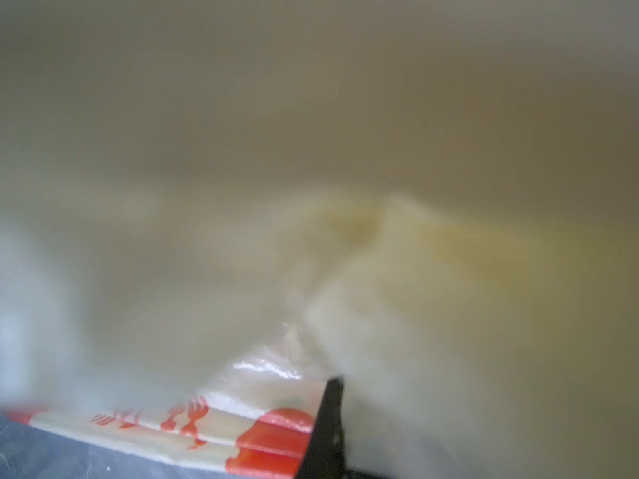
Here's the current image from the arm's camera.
Between the surface at (296, 104) and the surface at (517, 63), the one more in the foreground is the surface at (517, 63).
The camera sees the surface at (595, 103) at a depth of 83mm.
A string stretched from the surface at (223, 56) to the surface at (595, 103) would measure 171mm.
The estimated depth of the surface at (223, 56) from the camera is 151mm.
From the camera, the surface at (270, 90) is more distant than the surface at (539, 114) by 49mm.
